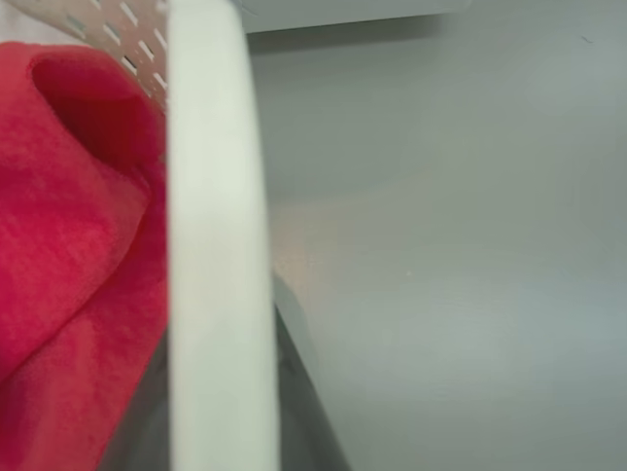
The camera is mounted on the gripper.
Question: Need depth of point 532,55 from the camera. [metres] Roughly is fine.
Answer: 0.20 metres

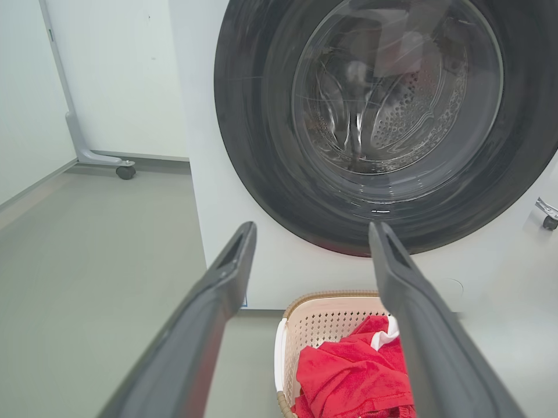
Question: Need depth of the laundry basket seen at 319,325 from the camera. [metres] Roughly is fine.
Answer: 0.53 metres

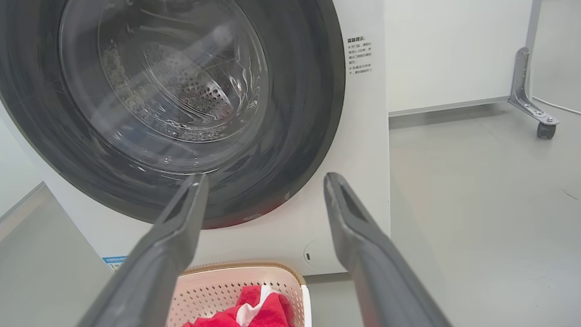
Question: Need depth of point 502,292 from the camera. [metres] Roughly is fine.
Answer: 0.53 metres

